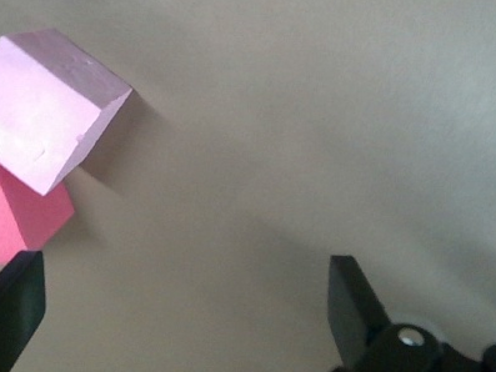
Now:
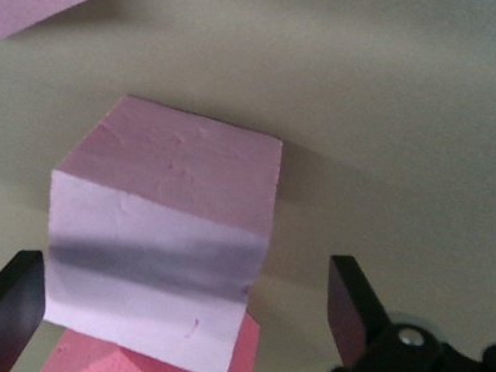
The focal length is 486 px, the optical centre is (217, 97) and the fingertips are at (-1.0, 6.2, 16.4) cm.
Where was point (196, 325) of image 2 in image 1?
[43, 153]
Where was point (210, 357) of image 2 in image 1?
[42, 177]
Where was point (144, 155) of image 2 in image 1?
[52, 54]
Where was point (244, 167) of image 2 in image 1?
[104, 85]
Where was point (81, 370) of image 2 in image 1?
out of view
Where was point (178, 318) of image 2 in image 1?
[34, 146]
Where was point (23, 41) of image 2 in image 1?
out of view
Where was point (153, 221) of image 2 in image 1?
[44, 82]
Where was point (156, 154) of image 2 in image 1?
[58, 57]
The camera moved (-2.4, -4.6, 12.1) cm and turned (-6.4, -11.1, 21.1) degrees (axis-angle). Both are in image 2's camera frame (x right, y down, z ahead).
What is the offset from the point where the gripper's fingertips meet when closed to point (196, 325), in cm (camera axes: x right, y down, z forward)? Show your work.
Same point in image 1: (43, 153)
Lens distortion: small
Without the rotation = (43, 153) rotated by (6.4, 11.1, -21.1) degrees = (163, 137)
Parallax in y = 137 - 325 = -188 px
Pixels from centre = 137 - 97 = 40 px
Depth = (focal length · move down - pixels from centre · move ahead) / parallax = (486 · (-4.6) - 40 · 12.1) / (-188) = (-2235.6 - 484) / (-188) = -2719.6 / (-188) = 14.5 cm
Right of the camera = (x - centre x) · depth / focal length = (196 - 217) · 14.5 / 486 = -0.6 cm
Down from the camera = (y - centre y) · depth / focal length = (325 - 97) · 14.5 / 486 = 6.8 cm
Offset = (right, down, depth) - fingertips = (-0.6, 6.8, 14.5) - (-1.0, 6.2, 16.4) = (0.4, 0.6, -1.9) cm
Would the fingertips close on that exact spot? yes
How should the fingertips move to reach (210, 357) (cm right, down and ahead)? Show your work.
Same point in image 1: (42, 177)
Lens distortion: small
Without the rotation = (42, 177) rotated by (6.4, 11.1, -21.1) degrees = (171, 158)
Parallax in y = 158 - 357 = -199 px
Pixels from centre = 158 - 97 = 61 px
Depth = (focal length · move down - pixels from centre · move ahead) / parallax = (486 · (-4.6) - 61 · 12.1) / (-199) = (-2235.6 - 738.1) / (-199) = -2973.7 / (-199) = 14.9 cm
Right of the camera = (x - centre x) · depth / focal length = (210 - 217) · 14.9 / 486 = -0.2 cm
Down from the camera = (y - centre y) · depth / focal length = (357 - 97) · 14.9 / 486 = 8.0 cm
Offset = (right, down, depth) - fingertips = (-0.2, 8.0, 14.9) - (-1.0, 6.2, 16.4) = (0.8, 1.8, -1.5) cm
Would the fingertips close on that exact spot? maybe
